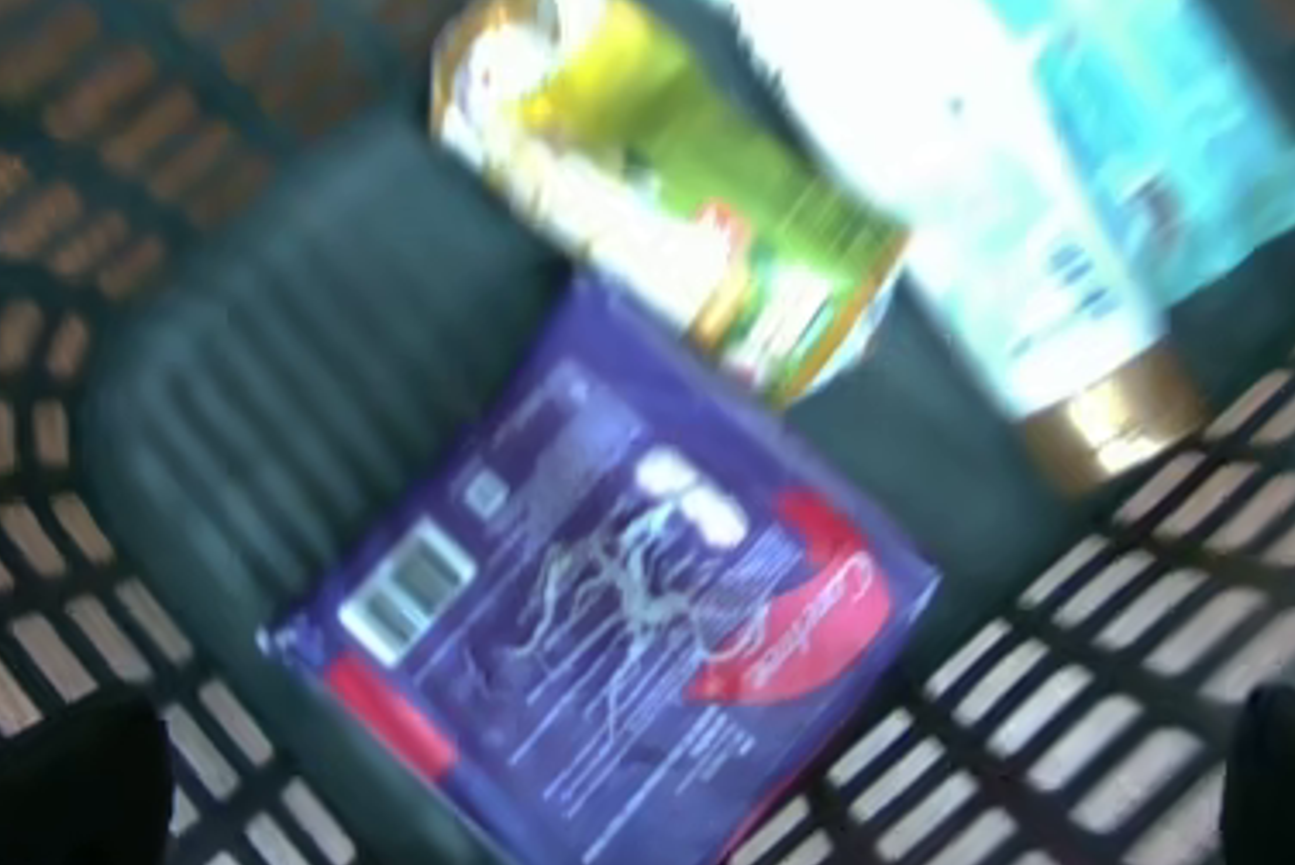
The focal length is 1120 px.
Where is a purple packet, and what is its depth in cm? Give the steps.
Location: (611, 625)
Edge pixels: (449, 797), (777, 425)
Size in pixels = sqrt((777 - 449)^2 + (797 - 425)^2) = 496 px
True size: about 12.0 cm
Distance = focal length * true size / size in pixels = 1120 * 12.0 / 496 = 27.1 cm
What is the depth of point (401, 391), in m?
0.332
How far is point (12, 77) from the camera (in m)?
0.223
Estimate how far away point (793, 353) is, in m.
0.286
